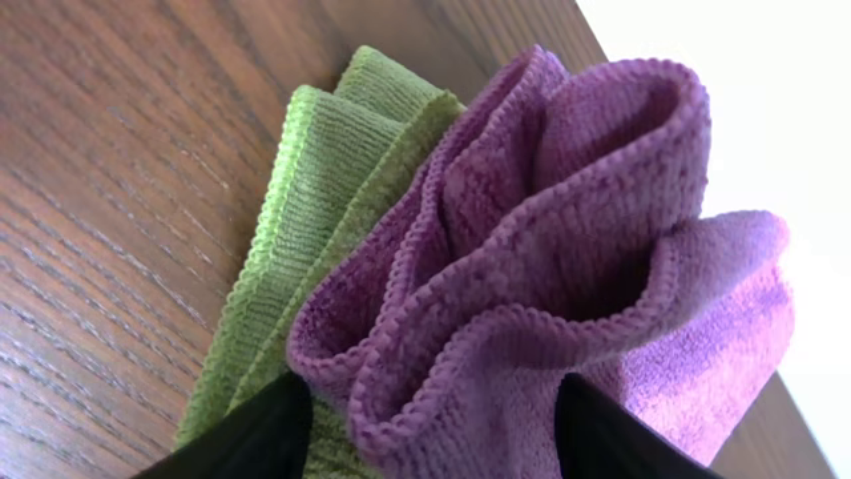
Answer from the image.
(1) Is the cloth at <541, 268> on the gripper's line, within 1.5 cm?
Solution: nope
